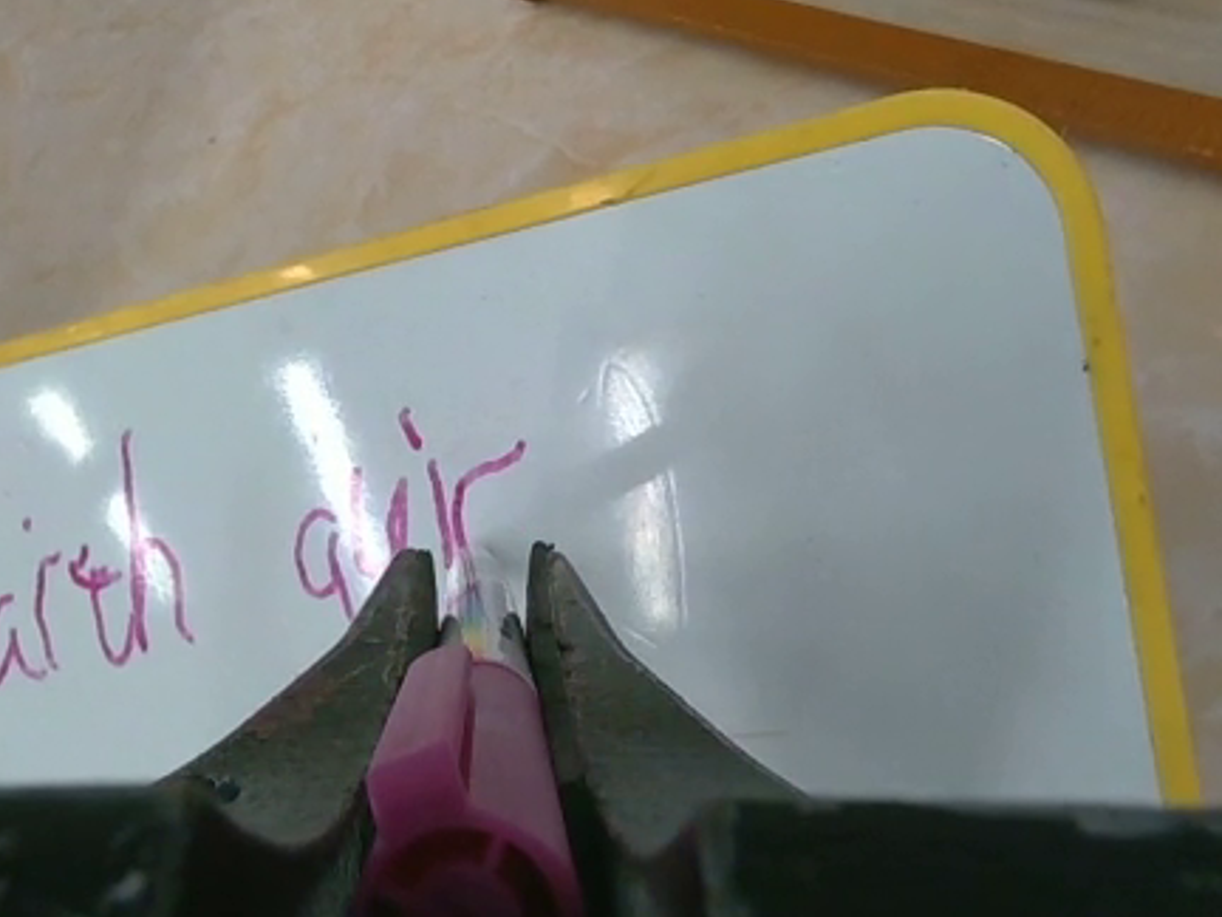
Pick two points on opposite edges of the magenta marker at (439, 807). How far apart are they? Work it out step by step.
Real span ≈ 1.3 cm
Opposite edges: (368, 797), (564, 826)
Span in pixels = sqrt((564 - 368)^2 + (826 - 797)^2) = 198 px
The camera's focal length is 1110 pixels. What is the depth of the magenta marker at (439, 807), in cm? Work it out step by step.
Distance from the camera = focal length * real span / span in pixels = 1110 * 1.3 / 198 = 7.3 cm
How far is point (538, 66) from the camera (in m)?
0.490
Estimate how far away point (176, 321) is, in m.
0.242
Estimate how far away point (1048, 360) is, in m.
0.177
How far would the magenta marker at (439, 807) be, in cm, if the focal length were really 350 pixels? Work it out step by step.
Distance from the camera = focal length * real span / span in pixels = 350 * 1.3 / 198 = 2.3 cm
